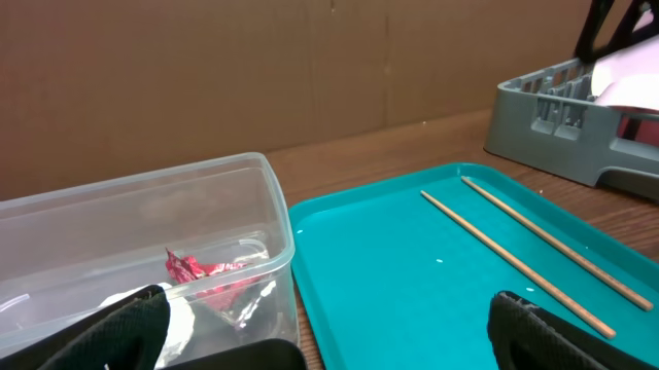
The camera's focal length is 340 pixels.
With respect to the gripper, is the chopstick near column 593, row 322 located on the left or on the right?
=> Compared with the jaws, the chopstick near column 593, row 322 is off to the right.
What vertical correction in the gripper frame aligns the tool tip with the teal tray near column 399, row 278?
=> The up/down move of the end effector in its own frame that lines it up with the teal tray near column 399, row 278 is 15.1 cm down.
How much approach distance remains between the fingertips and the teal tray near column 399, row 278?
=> The forward distance from the fingertips along the approach axis to the teal tray is 18.3 cm.
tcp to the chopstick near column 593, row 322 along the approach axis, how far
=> The along-axis distance from the fingertips to the chopstick near column 593, row 322 works out to 11.8 cm.
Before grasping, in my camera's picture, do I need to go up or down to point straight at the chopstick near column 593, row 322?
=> To aim directly at the chopstick near column 593, row 322, the end effector must shift, in its own camera frame, down.
